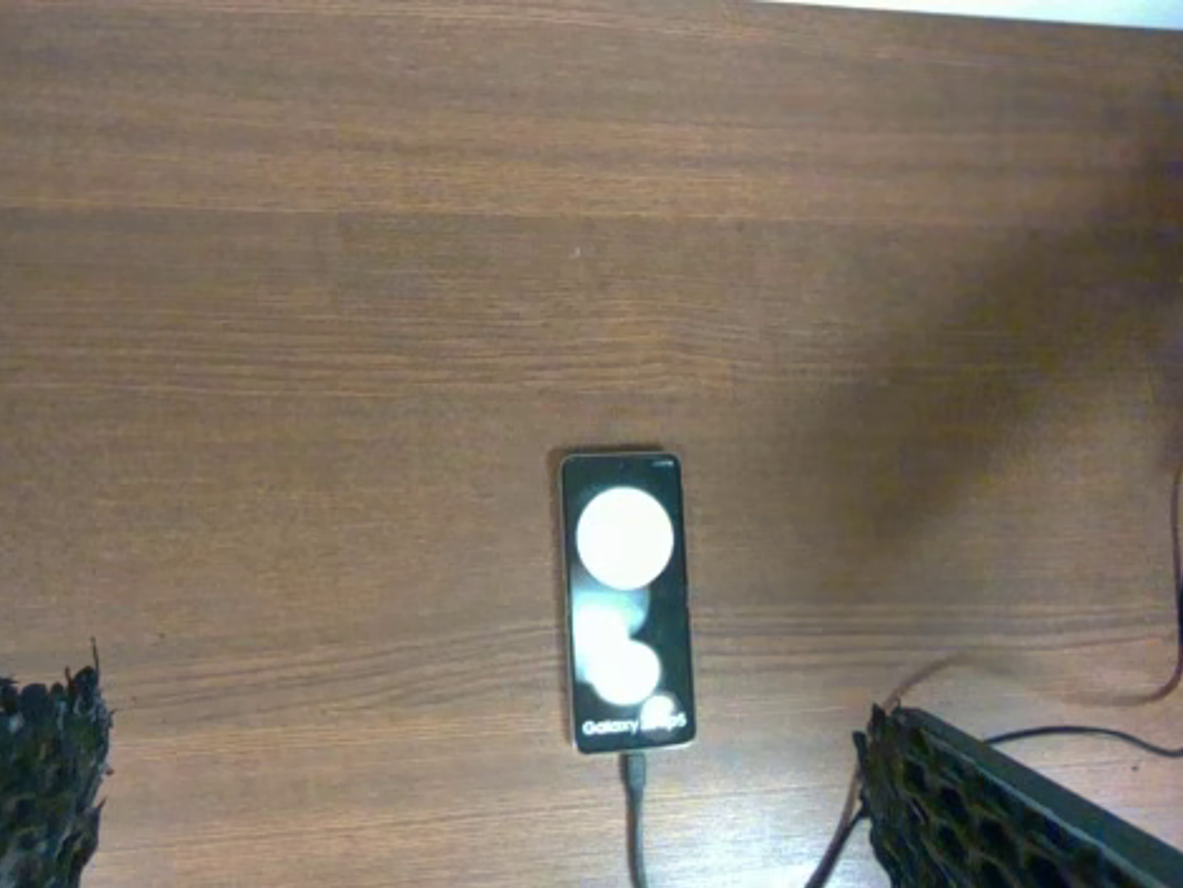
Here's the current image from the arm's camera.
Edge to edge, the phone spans 70 mm.
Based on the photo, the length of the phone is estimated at 164 mm.
